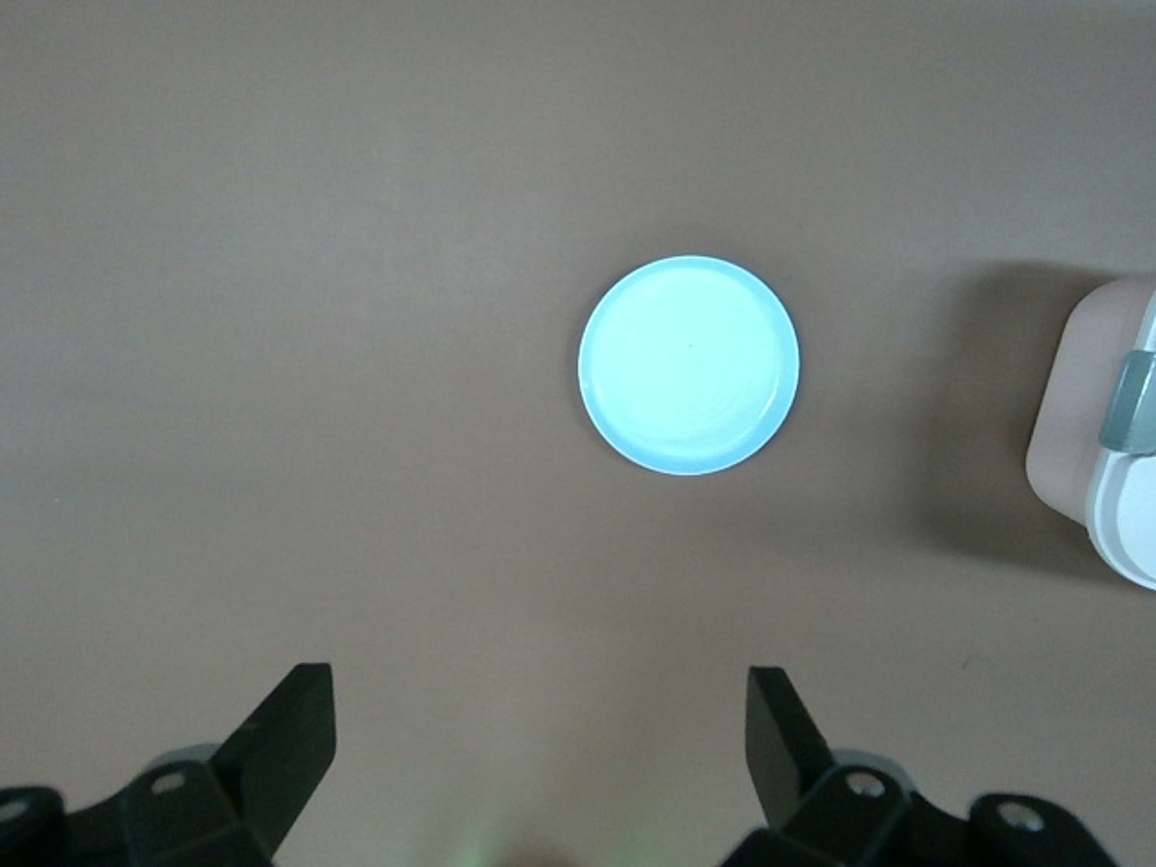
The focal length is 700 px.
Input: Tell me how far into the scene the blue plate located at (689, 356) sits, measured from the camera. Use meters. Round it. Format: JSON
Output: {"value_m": 0.60}
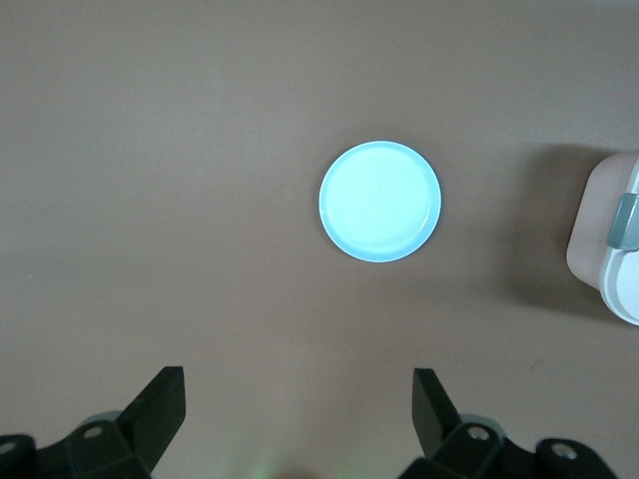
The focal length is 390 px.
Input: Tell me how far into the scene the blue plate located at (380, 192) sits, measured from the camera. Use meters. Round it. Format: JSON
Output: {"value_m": 0.60}
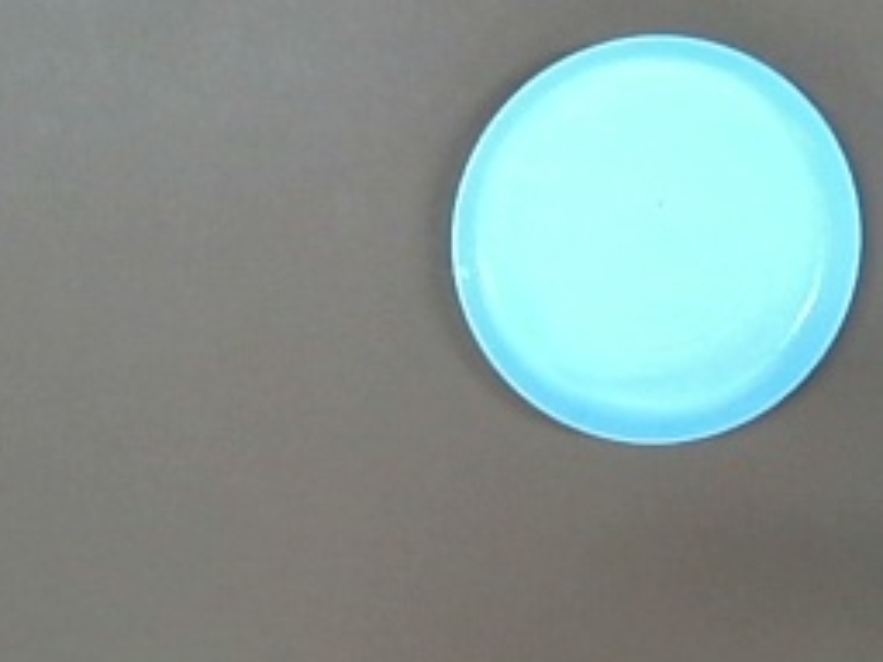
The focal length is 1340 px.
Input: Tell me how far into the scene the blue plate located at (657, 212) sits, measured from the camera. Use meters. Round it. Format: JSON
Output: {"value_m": 0.62}
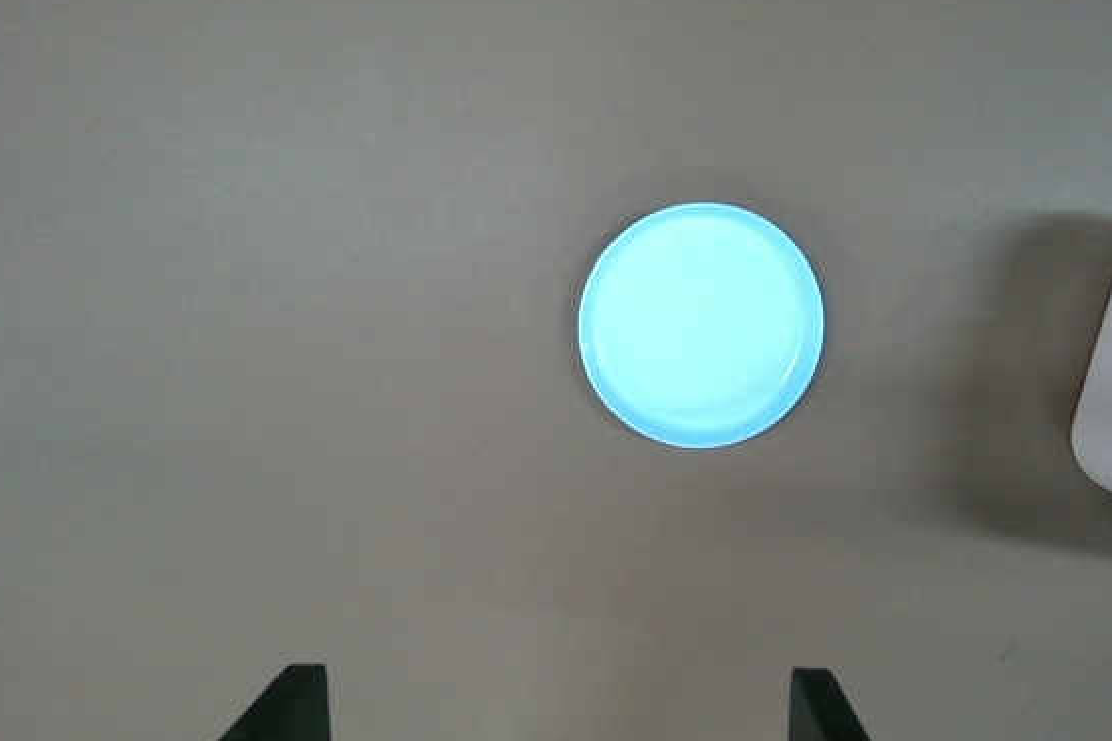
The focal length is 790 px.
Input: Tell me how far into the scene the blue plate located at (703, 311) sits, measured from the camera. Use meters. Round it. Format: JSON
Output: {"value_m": 0.60}
